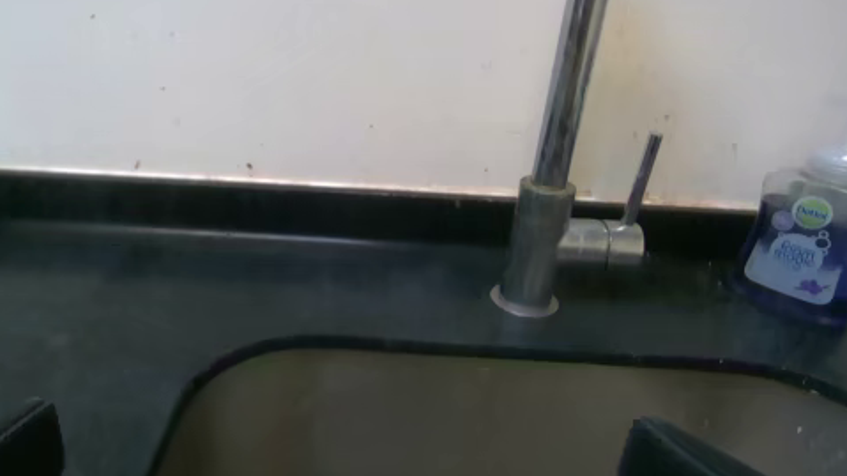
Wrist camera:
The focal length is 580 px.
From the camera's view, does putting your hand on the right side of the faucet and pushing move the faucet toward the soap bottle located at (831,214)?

no

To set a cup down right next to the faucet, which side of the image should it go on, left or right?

right

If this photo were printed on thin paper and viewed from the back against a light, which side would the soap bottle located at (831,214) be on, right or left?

left

